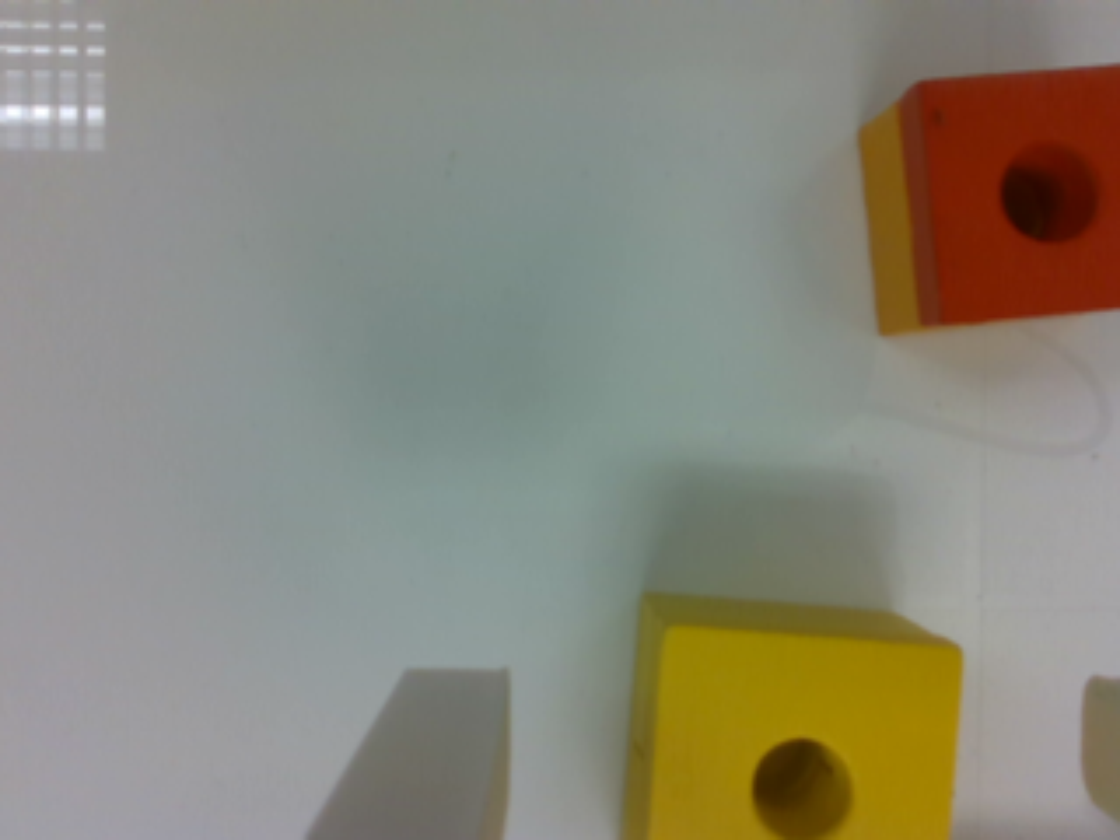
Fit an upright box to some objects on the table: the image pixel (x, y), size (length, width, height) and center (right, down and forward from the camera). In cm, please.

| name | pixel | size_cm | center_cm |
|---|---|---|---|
| yellow block | [890, 232] | [3.8, 0.5, 1.6] | [5.8, -3.5, 19.4] |

